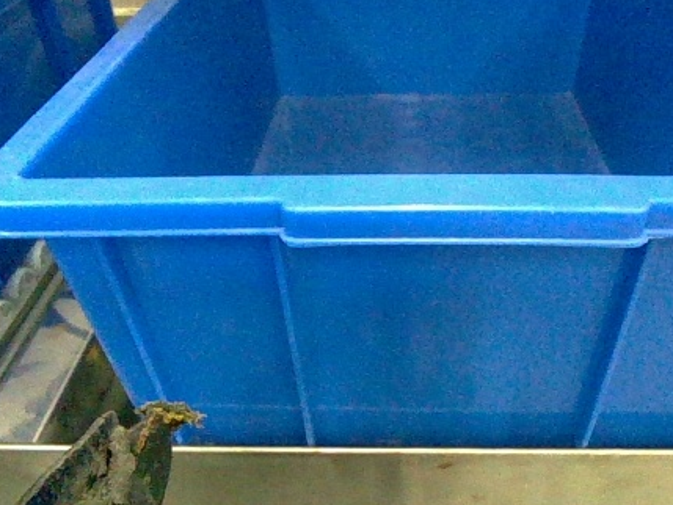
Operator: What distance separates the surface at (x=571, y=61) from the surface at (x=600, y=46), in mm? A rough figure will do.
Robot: 67
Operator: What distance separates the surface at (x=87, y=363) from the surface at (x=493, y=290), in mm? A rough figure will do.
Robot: 255
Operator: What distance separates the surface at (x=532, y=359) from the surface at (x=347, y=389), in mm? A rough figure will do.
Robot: 82
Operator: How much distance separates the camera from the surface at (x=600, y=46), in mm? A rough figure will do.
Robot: 552
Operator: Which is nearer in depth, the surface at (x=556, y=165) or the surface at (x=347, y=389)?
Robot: surface at (x=347, y=389)
